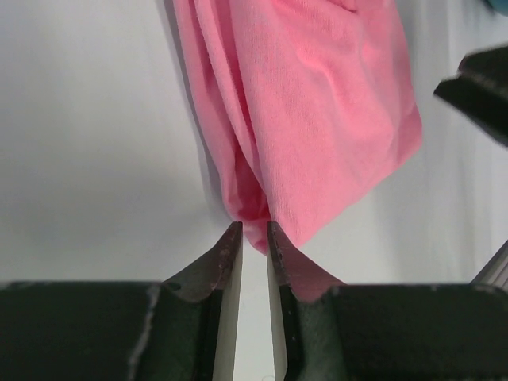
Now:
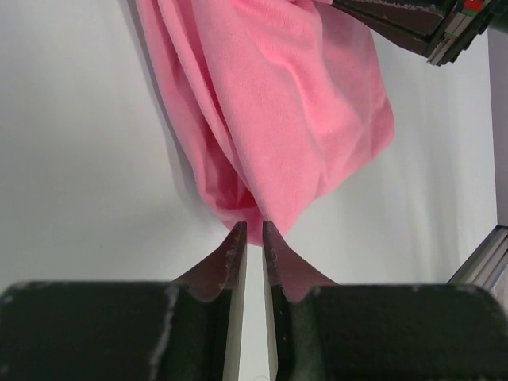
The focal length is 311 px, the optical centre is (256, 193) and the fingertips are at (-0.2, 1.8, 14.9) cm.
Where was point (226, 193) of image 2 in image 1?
[250, 202]
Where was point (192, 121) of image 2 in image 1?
[221, 128]
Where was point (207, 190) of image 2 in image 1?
[231, 199]
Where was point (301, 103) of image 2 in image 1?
[333, 111]
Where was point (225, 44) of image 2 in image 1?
[260, 44]
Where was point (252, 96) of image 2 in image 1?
[281, 102]
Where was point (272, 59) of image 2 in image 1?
[308, 64]
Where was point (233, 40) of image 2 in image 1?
[269, 41]
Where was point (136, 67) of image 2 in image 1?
[169, 70]
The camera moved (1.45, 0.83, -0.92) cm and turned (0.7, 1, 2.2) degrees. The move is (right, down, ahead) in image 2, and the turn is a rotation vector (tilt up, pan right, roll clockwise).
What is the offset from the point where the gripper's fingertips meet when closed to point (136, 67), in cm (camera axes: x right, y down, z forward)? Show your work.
In image 1: (169, 70)
Lens distortion: small
Corrected for the turn = (169, 70) rotated by (-0.7, -1, -2.2) degrees = (159, 77)
Disparity in x = 159 - 136 = 23 px
Pixels from centre = 159 - 256 = -97 px
Depth = (focal length · move right - pixels from centre · move ahead) / disparity = (311 · 1.45 - (-97) · (-0.92)) / 23 = (450.95 - 89.24) / 23 = 361.71 / 23 = 15.7 cm
Right of the camera = (x - centre x) · depth / focal length = (136 - 256) · 15.7 / 311 = -6.1 cm
Down from the camera = (y - centre y) · depth / focal length = (67 - 193) · 15.7 / 311 = -6.4 cm
Offset = (right, down, depth) - fingertips = (-6.1, -6.4, 15.7) - (-0.2, 1.8, 14.9) = (-5.9, -8.2, 0.8) cm
Between the fingers? no
